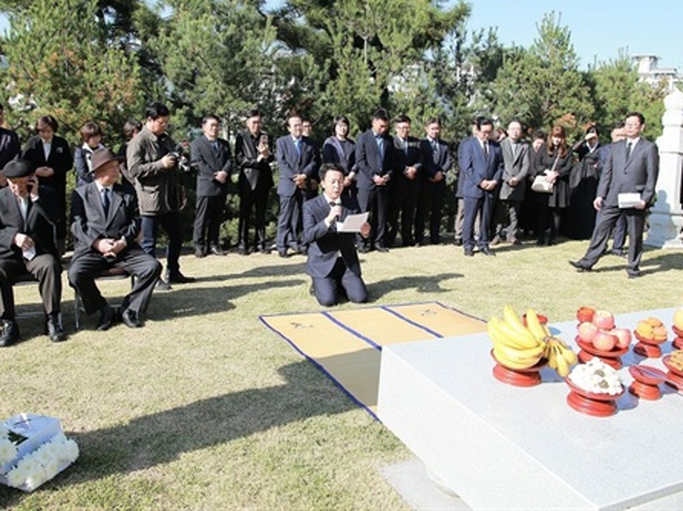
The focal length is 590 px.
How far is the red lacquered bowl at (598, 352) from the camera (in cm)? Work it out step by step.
Opposite edges: (575, 342), (626, 352)
Physical size ≈ 25.9 cm
Size in the image = √((626 - 575)² + (352 - 342)²) = 52 px
Distance = focal length · physical size / size in the image = 590 · 25.9 / 52 = 293.9 cm
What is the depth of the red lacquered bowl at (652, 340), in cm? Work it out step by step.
Opposite edges: (633, 333), (667, 341)
Physical size ≈ 18.4 cm
Size in the image = √((667 - 633)² + (341 - 333)²) = 35 px
Distance = focal length · physical size / size in the image = 590 · 18.4 / 35 = 310.2 cm
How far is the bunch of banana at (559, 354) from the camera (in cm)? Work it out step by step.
Opposite edges: (547, 338), (577, 364)
Physical size ≈ 18.3 cm
Size in the image = √((577 - 547)² + (364 - 338)²) = 40 px
Distance = focal length · physical size / size in the image = 590 · 18.3 / 40 = 269.9 cm
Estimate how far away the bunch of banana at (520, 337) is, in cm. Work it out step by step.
Opposite edges: (511, 306), (511, 369)
Physical size ≈ 28.5 cm
Size in the image = 369 - 306 = 63 px
Distance = focal length · physical size / size in the image = 590 · 28.5 / 63 = 266.9 cm
